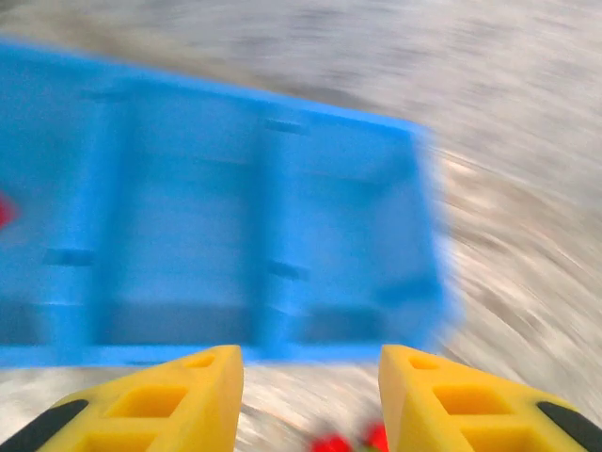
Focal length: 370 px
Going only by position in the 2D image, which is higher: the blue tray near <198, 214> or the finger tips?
The blue tray near <198, 214>
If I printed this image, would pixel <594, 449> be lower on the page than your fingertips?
Yep
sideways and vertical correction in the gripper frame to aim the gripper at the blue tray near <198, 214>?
12.0 cm left, then 8.6 cm down
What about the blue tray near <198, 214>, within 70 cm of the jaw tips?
Yep
